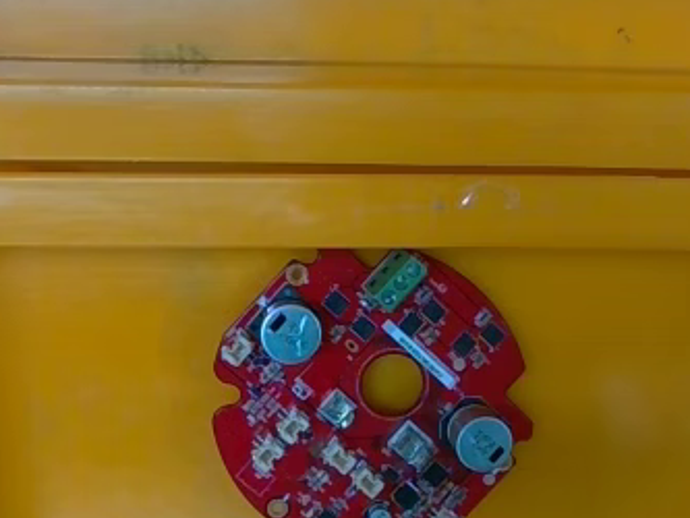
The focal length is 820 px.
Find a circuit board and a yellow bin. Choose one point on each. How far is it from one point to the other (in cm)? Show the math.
Circuit board: pixel (303, 438), depth ≈ 23.8 cm
Yellow bin: pixel (635, 40), depth ≈ 21.7 cm
Gap in the image plane ≈ 14.1 cm
Depth gap = 23.8 - 21.7 = 2.1 cm
Total distance = sqrt(gap in the image plane^2 + depth gap^2) = sqrt(14.1^2 + 2.1^2) = 14.3 cm
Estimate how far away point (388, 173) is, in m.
0.166
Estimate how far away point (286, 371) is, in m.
0.234
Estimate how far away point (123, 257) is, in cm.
23.2
